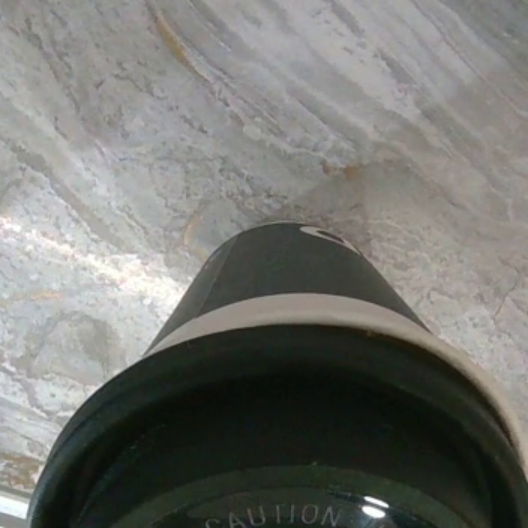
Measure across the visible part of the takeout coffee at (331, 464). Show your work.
Real span: about 7.6 cm
Edges: (45, 464), (524, 464)
Span in pixels = 524 - 45 = 479 px
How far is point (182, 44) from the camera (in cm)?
16.9
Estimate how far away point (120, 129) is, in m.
0.179
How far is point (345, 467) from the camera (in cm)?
7.7
